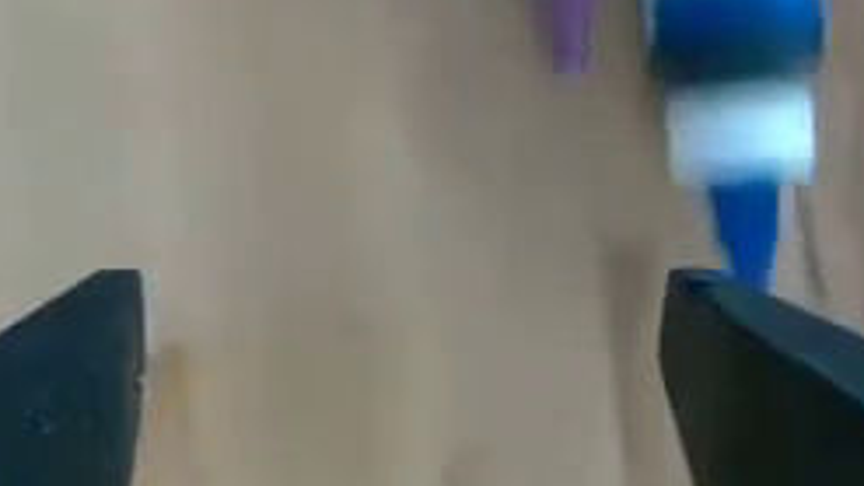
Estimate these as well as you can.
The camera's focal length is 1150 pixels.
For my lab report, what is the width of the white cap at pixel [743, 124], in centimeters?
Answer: 2 cm.
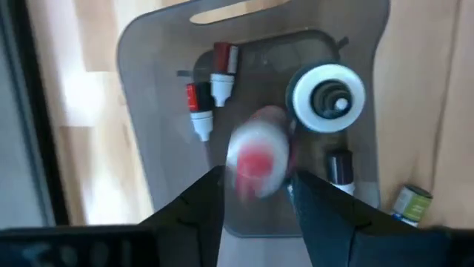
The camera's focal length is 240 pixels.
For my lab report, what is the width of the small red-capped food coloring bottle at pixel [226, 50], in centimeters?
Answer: 2 cm.
